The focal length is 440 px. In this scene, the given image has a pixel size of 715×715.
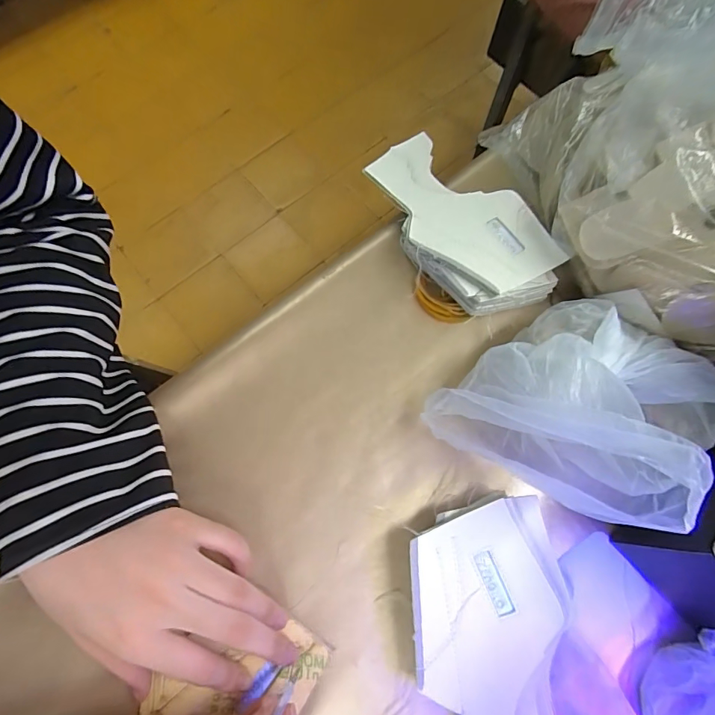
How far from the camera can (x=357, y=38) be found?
1.284 m

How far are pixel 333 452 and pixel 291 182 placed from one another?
107.9cm

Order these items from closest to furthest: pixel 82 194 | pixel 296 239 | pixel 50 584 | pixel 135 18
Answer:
pixel 50 584 < pixel 82 194 < pixel 296 239 < pixel 135 18

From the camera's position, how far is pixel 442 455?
31.5 centimetres

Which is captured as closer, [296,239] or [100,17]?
[296,239]

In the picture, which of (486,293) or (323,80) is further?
(323,80)

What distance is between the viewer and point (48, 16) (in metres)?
1.368

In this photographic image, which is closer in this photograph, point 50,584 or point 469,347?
point 50,584

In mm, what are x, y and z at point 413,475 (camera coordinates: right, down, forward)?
(40, 84, 312)

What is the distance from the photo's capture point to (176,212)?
3.773ft

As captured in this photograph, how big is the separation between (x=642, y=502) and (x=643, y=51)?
244 millimetres

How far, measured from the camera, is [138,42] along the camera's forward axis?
4.317 ft

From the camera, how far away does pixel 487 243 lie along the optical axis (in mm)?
327

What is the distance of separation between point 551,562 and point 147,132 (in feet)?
4.472

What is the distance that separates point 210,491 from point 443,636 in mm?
175

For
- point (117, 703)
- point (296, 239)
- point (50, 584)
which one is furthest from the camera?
point (296, 239)

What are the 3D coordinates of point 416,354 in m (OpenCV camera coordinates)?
(0.046, -0.002, 0.343)

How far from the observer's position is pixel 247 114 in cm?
123.0

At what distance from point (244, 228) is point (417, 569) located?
3.556 feet

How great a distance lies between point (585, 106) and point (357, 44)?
1215mm

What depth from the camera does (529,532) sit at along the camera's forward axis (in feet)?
0.879

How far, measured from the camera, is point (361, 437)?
1.071 feet

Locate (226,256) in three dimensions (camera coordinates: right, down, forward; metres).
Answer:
(-0.344, -0.267, 1.156)
